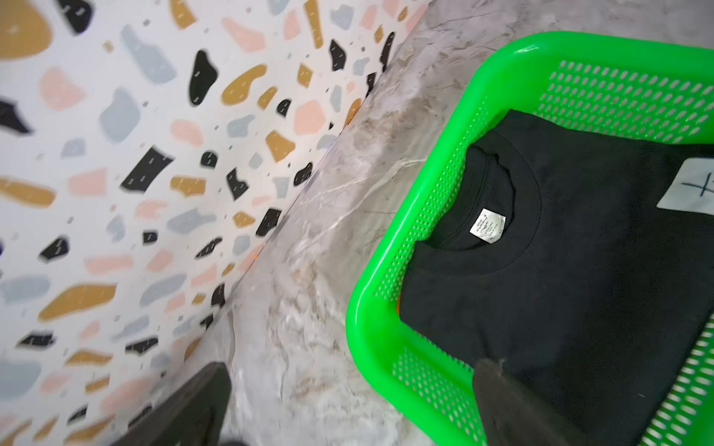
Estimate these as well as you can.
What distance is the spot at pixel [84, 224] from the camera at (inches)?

9.4 in

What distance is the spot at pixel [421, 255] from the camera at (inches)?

11.1 in

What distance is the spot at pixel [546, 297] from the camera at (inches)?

9.4 in

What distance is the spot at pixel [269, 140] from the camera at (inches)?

13.8 in

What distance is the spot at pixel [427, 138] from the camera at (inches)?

14.6 in

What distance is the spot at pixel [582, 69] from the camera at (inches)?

9.4 in

